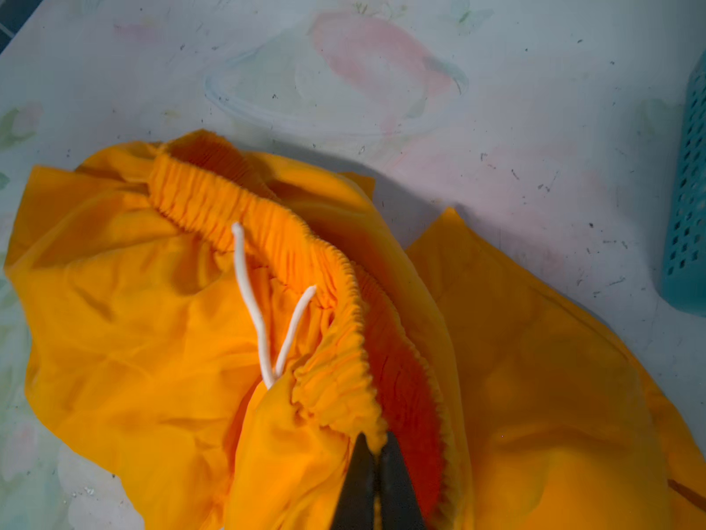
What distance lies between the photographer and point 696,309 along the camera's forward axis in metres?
0.179

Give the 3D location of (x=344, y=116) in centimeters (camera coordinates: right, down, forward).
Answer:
(-0.7, -13.3, 29.4)

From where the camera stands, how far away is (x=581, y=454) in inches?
6.01

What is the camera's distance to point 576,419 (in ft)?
0.552

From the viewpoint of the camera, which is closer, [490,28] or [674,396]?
[674,396]

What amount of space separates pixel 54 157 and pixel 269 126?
249 millimetres

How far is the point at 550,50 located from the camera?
0.884ft

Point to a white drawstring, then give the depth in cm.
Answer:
[257,321], 16.3 cm

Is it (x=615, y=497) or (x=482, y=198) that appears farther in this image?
(x=482, y=198)

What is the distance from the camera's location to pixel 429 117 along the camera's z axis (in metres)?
0.276

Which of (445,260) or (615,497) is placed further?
(445,260)

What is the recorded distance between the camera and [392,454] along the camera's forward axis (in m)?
0.081

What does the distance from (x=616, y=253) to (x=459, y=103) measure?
0.577ft

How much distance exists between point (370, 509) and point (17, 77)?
23.45 inches

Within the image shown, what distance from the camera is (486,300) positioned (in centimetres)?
21.7

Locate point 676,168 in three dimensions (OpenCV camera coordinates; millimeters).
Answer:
(256, -72, 222)

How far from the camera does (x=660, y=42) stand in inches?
9.90
